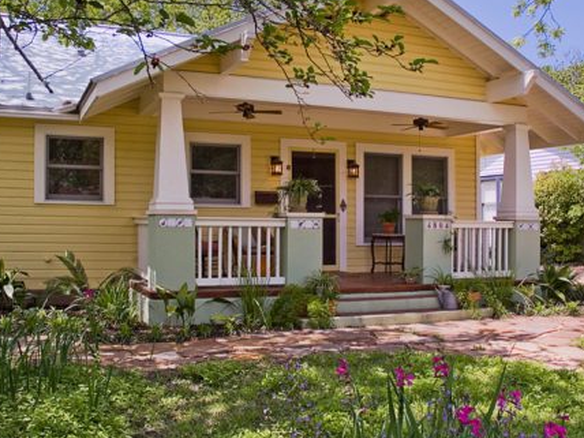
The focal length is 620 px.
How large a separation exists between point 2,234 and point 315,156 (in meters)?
5.07

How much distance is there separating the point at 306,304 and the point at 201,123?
3674 mm

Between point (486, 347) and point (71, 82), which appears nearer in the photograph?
point (486, 347)

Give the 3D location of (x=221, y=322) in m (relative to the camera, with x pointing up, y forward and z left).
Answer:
(-1.20, 7.19, 0.81)

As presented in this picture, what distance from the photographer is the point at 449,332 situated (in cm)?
734

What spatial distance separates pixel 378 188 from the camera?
11122mm

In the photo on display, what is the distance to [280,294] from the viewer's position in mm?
7687

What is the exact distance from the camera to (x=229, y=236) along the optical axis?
7.79 m

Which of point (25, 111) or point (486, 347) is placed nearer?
point (486, 347)

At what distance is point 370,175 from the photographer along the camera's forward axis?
1104 cm

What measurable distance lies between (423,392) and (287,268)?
147 inches

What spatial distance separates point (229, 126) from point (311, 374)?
19.2ft

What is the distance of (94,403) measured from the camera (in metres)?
3.78

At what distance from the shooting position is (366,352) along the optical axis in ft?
19.3

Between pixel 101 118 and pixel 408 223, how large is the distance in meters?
4.78

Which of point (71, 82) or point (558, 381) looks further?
point (71, 82)

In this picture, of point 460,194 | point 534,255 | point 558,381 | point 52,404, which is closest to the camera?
point 52,404

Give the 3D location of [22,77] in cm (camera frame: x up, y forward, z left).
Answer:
(220, 947, 418)

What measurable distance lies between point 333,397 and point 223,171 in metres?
6.29

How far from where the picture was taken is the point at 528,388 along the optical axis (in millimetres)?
4640

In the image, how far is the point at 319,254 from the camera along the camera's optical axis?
26.5 feet

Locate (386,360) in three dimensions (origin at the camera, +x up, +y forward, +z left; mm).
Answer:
(-1237, 5440, -828)

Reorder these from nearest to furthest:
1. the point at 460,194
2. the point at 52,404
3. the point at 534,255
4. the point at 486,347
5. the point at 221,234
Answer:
1. the point at 52,404
2. the point at 486,347
3. the point at 221,234
4. the point at 534,255
5. the point at 460,194
